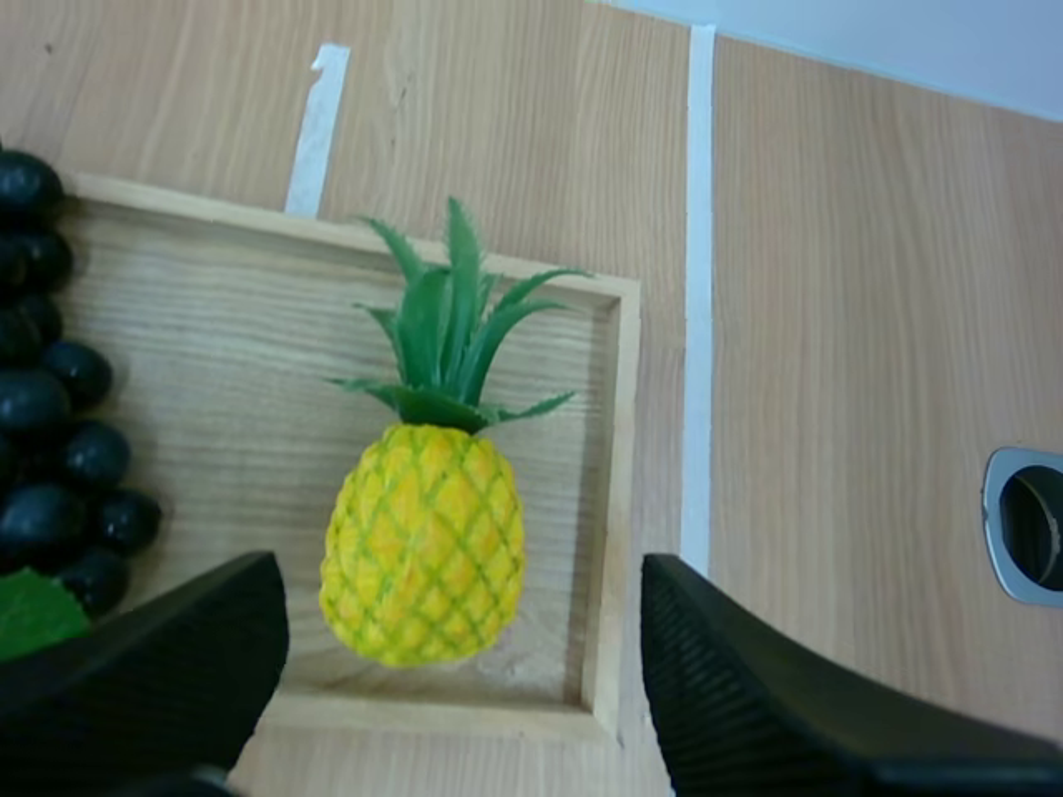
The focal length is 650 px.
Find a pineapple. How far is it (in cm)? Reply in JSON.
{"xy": [422, 568], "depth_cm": 16.2}
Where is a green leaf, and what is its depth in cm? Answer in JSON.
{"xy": [42, 615], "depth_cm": 15.8}
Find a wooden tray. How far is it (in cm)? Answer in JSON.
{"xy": [216, 303], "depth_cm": 22.4}
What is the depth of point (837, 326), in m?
0.288
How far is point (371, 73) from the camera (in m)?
0.268
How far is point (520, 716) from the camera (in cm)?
19.9
